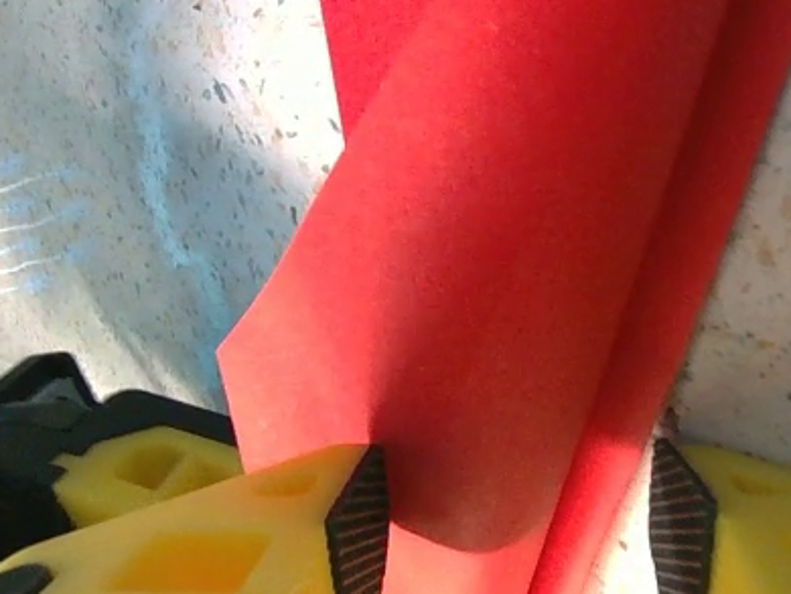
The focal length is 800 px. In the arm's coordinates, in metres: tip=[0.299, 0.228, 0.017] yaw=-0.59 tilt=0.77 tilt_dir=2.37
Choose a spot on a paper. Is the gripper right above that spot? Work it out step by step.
Paper: pixel (570, 100)
Spot straight below the gripper: (523, 481)
Gap right in the image ≈ 0.007 m
Gap up in the image ≈ 0.047 m
Image right, in the arm's axes = (cos(yaw), sin(yaw)) = (cos(-0.59), sin(-0.59)) = (0.831, -0.556)
Image up, in the arm's axes = (-sin(yaw), cos(yaw)) = (0.556, 0.831)
Move = gap right · image right + gap up · image up = 0.007 · (0.831, -0.556) + 0.047 · (0.556, 0.831) = (0.032, 0.035) m
Goal = tip + move = (0.299, 0.228) + (0.032, 0.035) = (0.331, 0.263) m
Distance to move = √(0.032² + 0.035²) = 0.047 m
Lined up (within 0.02 m)? 0.047 ≥ 0.02, so no
